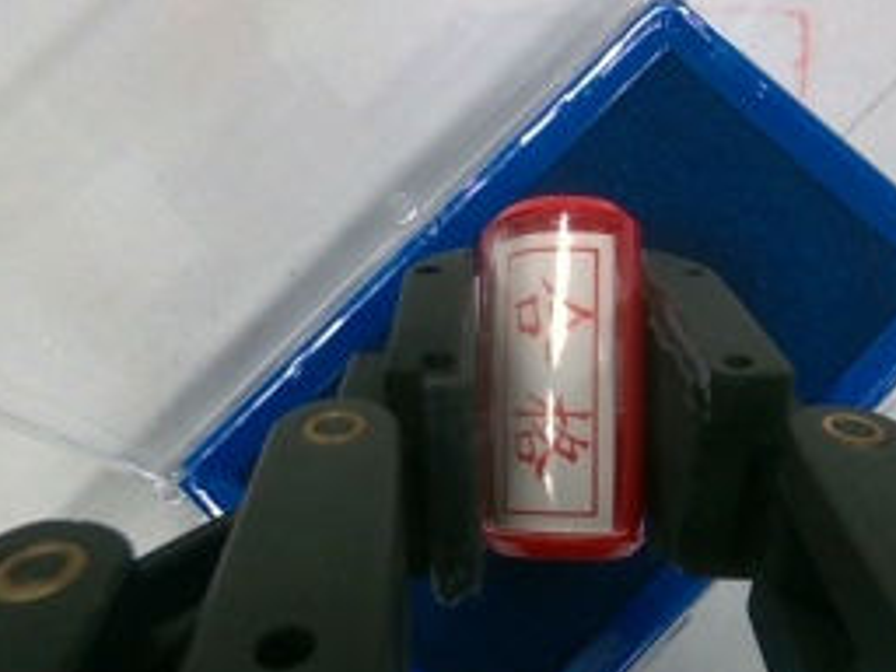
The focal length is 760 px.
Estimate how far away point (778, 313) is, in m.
0.140
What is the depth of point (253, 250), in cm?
16.0
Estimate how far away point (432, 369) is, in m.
0.086
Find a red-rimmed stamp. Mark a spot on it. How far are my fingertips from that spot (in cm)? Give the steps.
Where the fingertips would meet: pixel (534, 356), depth ≈ 10.8 cm
Red-rimmed stamp: pixel (558, 379), depth ≈ 10.0 cm
Ahead = object depth − fingertip depth = 10.0 − 10.8 = -0.8 cm
Right of the fingertips ≈ 0.3 cm
Down from the fingertips ≈ 0.3 cm
Distance = √(ahead² + right² + down²) = √((-0.8)² + 0.3² + 0.3²) = 0.9 cm
